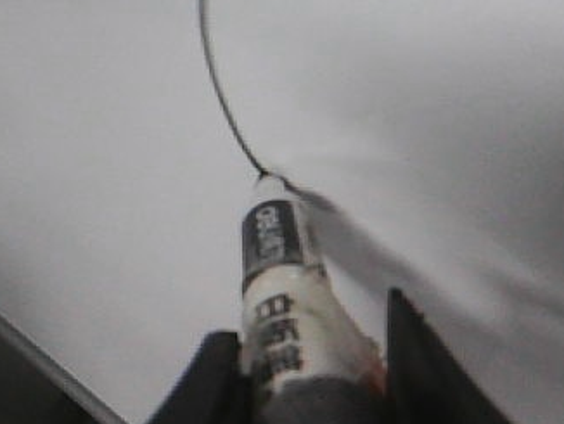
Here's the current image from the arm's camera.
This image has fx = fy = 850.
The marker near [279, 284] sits 12.7 cm from the camera.
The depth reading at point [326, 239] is 20.3 cm.
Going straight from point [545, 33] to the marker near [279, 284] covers 5.5 cm.
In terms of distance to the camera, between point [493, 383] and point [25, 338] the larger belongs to point [25, 338].
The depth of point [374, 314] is 20.6 cm.
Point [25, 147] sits 30.3 cm from the camera.
